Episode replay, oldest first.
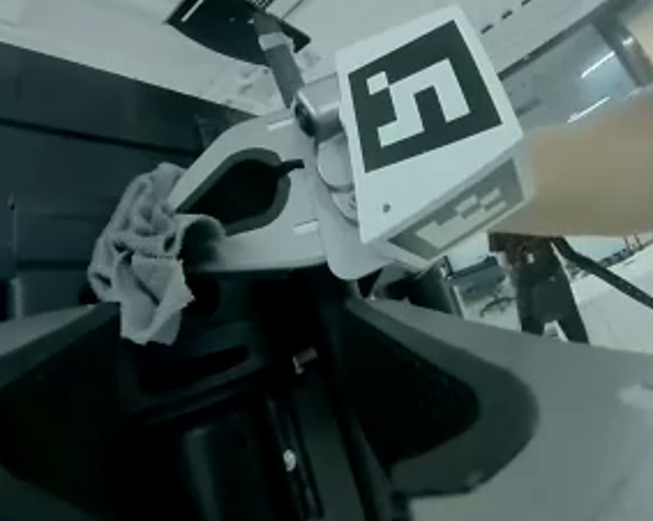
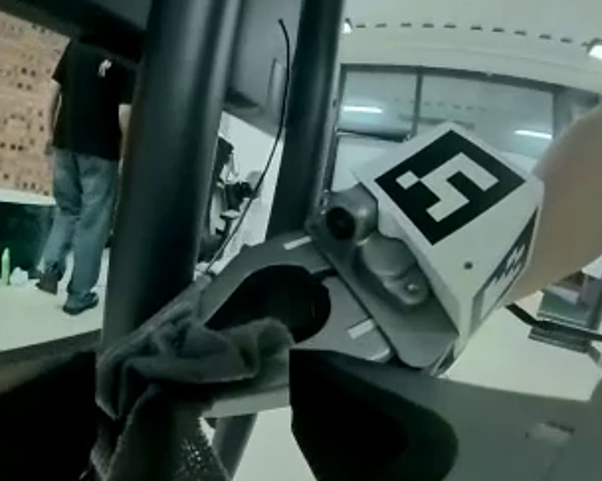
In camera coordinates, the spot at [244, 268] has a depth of 169 millimeters.
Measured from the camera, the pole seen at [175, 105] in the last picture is 138 millimeters away.
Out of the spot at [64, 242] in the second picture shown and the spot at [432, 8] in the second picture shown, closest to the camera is the spot at [64, 242] in the second picture shown.
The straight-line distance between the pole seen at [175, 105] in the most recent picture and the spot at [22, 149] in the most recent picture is 2539 millimeters.
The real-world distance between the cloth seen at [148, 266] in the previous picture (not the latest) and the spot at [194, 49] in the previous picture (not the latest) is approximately 2162 millimeters.
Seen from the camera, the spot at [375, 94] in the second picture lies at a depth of 3752 millimeters.
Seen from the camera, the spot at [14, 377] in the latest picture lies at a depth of 45 millimeters.
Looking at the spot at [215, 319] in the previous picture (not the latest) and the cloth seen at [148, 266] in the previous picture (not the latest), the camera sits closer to the cloth seen at [148, 266] in the previous picture (not the latest).
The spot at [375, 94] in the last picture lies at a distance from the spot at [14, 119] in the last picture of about 3979 millimeters.
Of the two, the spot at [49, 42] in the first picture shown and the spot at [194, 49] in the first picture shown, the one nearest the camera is the spot at [49, 42] in the first picture shown.
